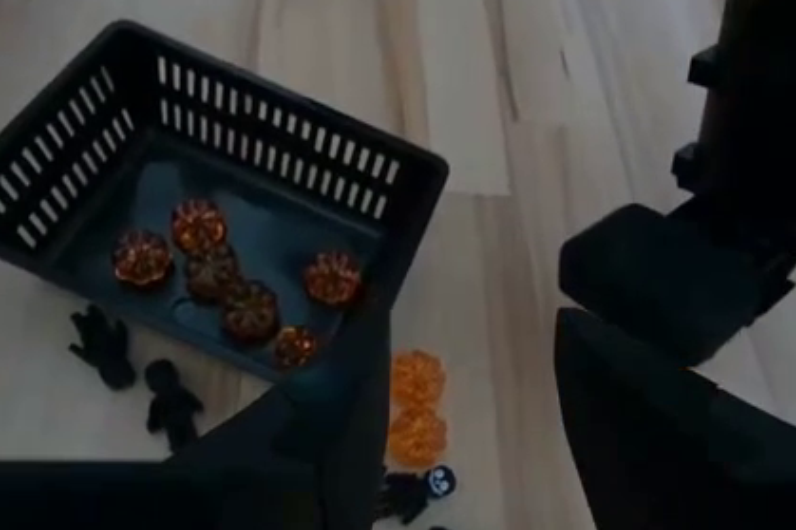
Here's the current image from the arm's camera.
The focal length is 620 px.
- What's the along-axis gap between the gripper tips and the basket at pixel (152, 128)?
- 0.190 m
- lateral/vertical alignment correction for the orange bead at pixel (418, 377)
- left: 0.008 m, down: 0.095 m
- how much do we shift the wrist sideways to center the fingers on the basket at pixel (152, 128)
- left: 0.132 m
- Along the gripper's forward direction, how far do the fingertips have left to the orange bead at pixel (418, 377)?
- 0.128 m
